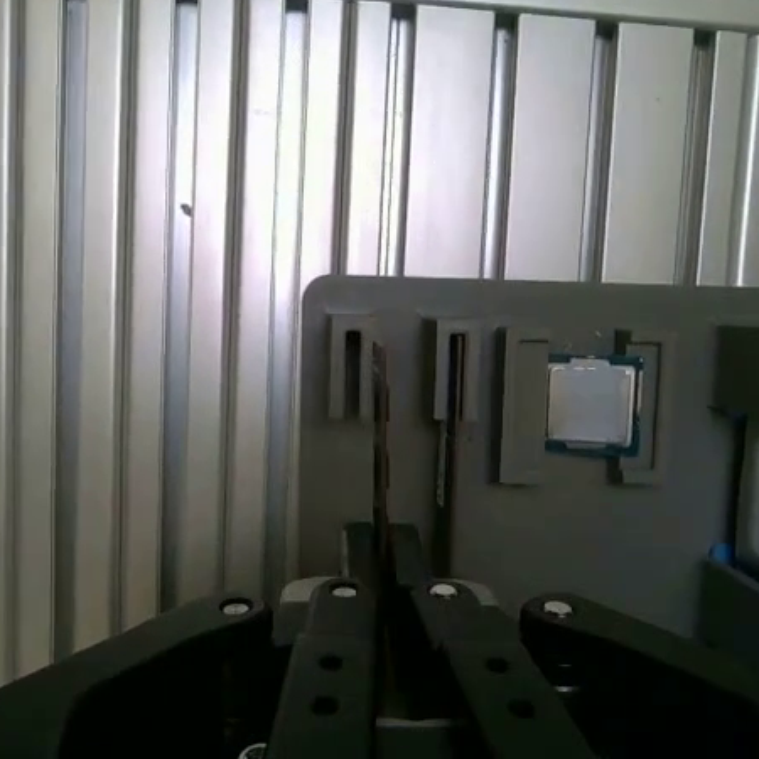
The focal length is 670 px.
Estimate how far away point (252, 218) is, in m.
0.247
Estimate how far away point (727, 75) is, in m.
0.256
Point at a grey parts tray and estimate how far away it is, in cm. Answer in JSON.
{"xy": [611, 530], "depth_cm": 25.8}
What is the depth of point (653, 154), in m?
0.256
